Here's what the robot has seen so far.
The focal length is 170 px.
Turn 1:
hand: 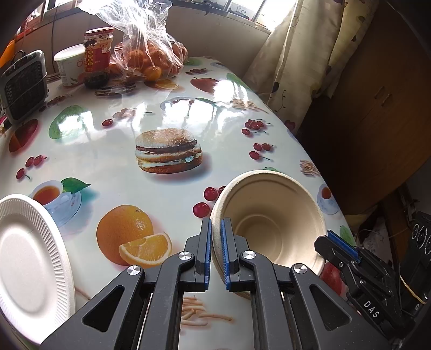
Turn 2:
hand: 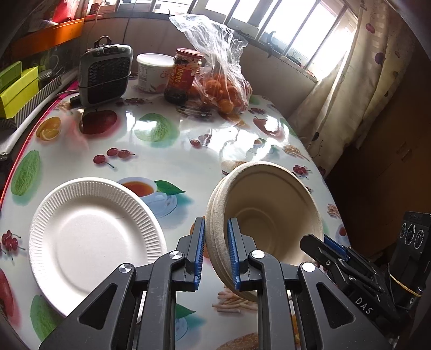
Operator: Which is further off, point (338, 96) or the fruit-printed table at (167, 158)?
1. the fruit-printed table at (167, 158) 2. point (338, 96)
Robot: 2.
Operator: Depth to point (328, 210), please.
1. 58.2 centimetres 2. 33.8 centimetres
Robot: 2.
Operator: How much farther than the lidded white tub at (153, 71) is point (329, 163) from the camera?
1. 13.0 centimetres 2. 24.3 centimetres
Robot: 2.
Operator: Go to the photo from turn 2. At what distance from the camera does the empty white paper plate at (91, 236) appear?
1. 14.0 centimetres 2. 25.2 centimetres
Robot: 1.
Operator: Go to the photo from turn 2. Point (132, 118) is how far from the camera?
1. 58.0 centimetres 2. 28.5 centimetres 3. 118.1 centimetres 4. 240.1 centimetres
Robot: 2.
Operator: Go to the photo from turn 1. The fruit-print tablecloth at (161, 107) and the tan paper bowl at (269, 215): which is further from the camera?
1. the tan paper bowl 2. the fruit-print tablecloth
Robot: 2.
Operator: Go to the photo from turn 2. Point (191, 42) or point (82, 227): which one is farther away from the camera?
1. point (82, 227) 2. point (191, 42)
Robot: 2.
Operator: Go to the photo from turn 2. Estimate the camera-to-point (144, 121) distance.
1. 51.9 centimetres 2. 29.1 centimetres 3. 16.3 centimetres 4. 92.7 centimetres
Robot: 2.
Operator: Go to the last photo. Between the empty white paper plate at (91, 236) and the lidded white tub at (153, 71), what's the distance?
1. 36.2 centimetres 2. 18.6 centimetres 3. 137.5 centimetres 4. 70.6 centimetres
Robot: 1.
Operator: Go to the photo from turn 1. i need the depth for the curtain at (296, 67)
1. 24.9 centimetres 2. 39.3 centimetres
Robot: 2.
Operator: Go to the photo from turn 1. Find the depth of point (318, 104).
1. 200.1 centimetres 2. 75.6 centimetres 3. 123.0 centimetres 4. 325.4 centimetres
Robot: 2.
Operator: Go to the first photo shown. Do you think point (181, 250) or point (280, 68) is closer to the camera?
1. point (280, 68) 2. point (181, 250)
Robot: 2.
